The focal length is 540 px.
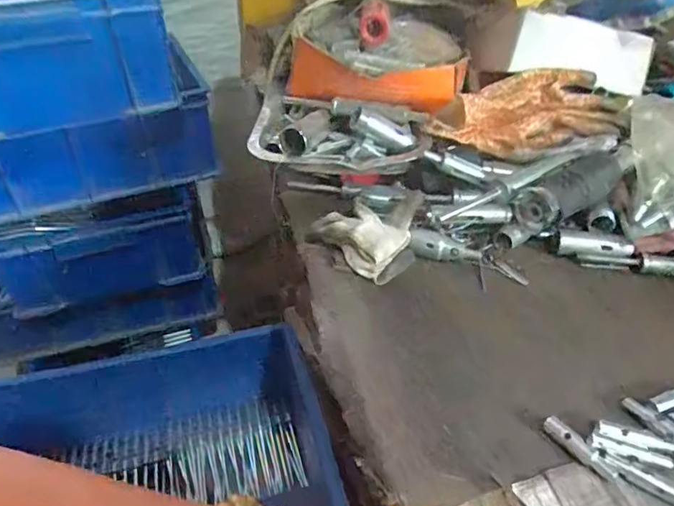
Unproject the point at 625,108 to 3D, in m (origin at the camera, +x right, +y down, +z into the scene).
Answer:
(0.316, -0.158, 0.588)

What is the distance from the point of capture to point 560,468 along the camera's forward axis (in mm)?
333

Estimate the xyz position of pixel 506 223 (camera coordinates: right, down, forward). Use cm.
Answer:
(16.1, -2.8, 50.9)

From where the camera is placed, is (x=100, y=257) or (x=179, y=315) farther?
(x=179, y=315)

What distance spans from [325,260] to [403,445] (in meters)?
0.19

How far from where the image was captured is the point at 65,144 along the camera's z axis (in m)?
0.68

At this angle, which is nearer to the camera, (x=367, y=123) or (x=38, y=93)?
(x=367, y=123)

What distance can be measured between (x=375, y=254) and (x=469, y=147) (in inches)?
7.53

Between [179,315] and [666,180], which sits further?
[179,315]

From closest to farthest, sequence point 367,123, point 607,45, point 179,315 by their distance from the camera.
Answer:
1. point 367,123
2. point 607,45
3. point 179,315

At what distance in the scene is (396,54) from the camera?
56.8cm

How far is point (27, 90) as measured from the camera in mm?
616

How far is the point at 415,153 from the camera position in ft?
1.72

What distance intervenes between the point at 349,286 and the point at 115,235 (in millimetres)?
480

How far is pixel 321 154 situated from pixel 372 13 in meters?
0.18

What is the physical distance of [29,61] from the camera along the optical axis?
0.59 metres

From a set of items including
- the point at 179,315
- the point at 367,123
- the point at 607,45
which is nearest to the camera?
the point at 367,123

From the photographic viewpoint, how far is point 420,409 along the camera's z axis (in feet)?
1.20

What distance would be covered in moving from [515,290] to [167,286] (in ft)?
1.94

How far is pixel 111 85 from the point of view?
0.64 meters

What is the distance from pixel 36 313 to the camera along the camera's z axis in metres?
0.85

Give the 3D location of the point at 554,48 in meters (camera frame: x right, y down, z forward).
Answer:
(0.235, -0.220, 0.586)

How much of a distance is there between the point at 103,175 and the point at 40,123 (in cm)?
11.4
